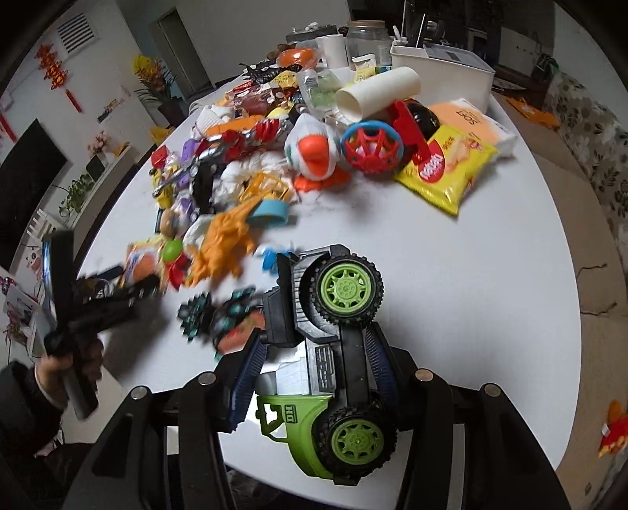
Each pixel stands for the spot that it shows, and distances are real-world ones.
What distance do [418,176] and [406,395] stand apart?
0.219 metres

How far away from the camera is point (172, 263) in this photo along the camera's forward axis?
22.7cm

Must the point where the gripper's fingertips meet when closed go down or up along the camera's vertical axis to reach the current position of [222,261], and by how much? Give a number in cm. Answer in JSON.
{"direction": "up", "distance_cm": 4.5}

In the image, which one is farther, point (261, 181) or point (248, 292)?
point (261, 181)

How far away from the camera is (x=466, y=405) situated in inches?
2.45

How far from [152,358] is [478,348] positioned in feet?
1.002

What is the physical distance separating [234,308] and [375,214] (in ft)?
0.507

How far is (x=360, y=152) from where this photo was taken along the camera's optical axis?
0.212m

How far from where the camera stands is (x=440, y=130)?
0.716 feet

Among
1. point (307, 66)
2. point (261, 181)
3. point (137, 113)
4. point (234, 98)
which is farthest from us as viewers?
point (137, 113)

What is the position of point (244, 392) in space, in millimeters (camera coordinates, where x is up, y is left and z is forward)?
(-44, 26, 76)

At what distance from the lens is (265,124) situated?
8.36 inches

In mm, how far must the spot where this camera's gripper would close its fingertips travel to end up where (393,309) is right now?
79

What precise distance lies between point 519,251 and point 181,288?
35.2 centimetres

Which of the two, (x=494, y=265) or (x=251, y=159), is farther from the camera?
(x=251, y=159)

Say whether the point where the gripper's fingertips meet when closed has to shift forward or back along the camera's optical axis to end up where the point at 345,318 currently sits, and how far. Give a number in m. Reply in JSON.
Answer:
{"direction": "back", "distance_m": 0.045}

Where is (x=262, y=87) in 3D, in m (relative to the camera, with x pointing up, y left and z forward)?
(0.279, 0.081, 0.280)

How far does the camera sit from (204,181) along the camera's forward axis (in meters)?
0.221

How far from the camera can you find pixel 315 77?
0.852ft

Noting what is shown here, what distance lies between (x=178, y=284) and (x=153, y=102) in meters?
3.088

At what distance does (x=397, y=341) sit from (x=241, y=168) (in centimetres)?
22.9

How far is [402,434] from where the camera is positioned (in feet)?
0.447

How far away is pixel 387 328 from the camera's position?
6.93 inches

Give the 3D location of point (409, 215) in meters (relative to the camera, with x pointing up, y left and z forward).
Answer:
(0.054, -0.090, 0.217)

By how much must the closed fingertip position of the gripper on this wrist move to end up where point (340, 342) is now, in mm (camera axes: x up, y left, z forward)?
(10, -8, -43)

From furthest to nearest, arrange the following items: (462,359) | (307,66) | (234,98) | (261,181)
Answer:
(307,66) > (234,98) > (261,181) > (462,359)

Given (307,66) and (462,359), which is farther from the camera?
(307,66)
